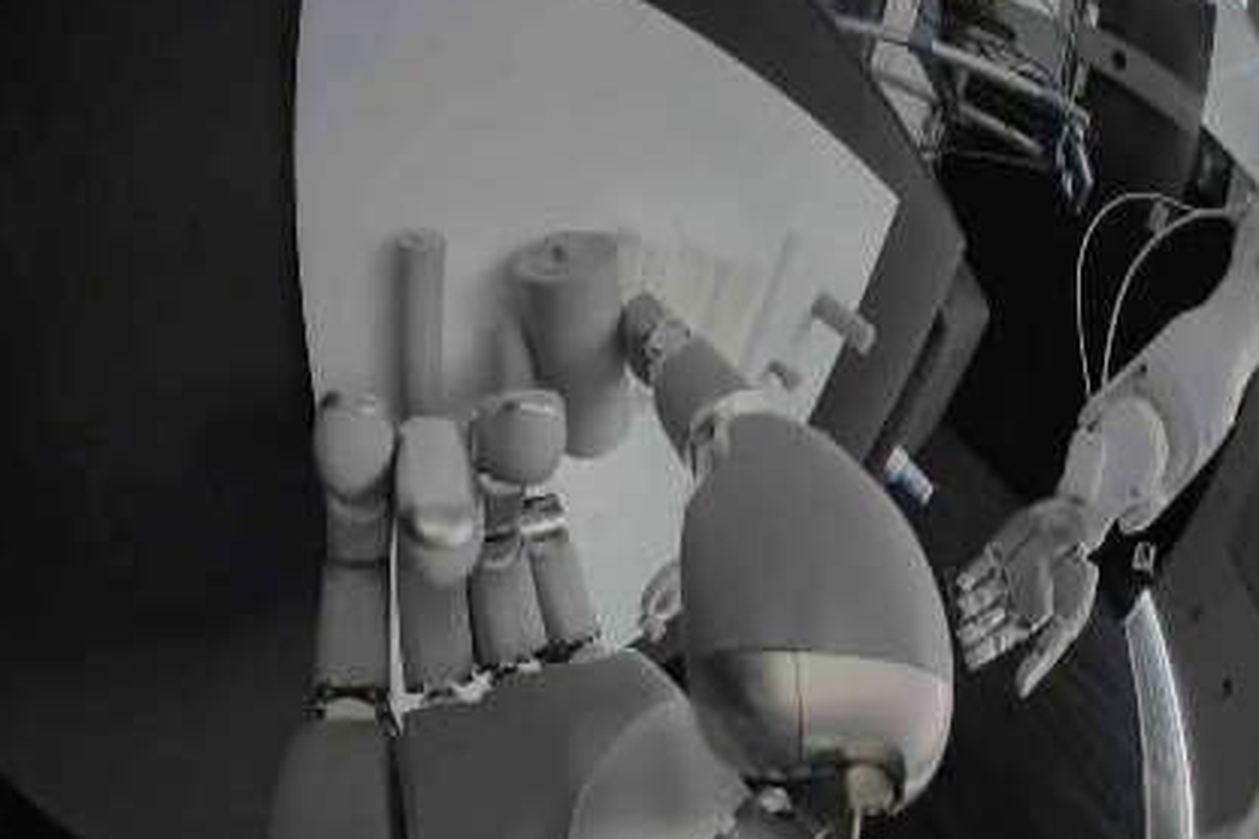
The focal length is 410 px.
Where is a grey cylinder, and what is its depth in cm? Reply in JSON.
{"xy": [570, 286], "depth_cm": 11.6}
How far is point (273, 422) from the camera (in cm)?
10.9
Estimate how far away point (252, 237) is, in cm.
8.3
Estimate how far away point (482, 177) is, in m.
0.11
